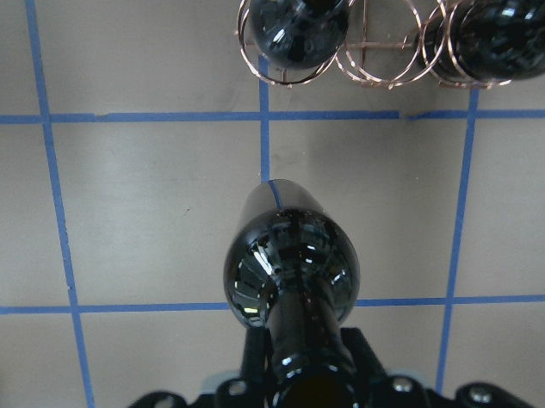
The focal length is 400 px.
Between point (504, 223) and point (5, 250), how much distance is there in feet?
2.012

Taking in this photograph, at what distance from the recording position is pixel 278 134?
18.01 inches

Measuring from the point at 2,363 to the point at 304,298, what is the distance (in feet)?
1.819

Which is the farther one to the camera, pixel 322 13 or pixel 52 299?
pixel 52 299

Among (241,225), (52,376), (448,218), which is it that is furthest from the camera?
(52,376)

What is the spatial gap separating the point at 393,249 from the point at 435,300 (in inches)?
3.73

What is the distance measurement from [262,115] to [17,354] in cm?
44.7

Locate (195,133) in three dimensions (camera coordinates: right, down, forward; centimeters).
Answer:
(-8.8, -8.0, 45.5)

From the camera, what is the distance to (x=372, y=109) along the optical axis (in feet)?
1.483

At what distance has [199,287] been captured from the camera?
1.661 feet

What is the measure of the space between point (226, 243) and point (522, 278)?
1.255 ft

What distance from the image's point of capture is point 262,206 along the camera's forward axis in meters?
0.241

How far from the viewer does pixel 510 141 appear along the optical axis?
1.527ft

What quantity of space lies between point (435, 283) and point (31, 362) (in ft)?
1.773

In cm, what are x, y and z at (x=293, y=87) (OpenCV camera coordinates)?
(2.3, -12.9, 44.4)

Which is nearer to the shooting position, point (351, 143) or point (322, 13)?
point (322, 13)

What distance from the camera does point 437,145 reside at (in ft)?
1.525

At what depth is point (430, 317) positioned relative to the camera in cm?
52.5

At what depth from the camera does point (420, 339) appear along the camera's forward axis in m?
0.533

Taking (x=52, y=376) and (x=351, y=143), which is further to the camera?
(x=52, y=376)

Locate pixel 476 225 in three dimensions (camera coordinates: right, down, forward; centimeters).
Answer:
(25.2, 2.7, 49.2)

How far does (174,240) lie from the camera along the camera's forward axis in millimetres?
489

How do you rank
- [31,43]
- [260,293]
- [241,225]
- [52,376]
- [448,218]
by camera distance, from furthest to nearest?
1. [52,376]
2. [448,218]
3. [31,43]
4. [241,225]
5. [260,293]
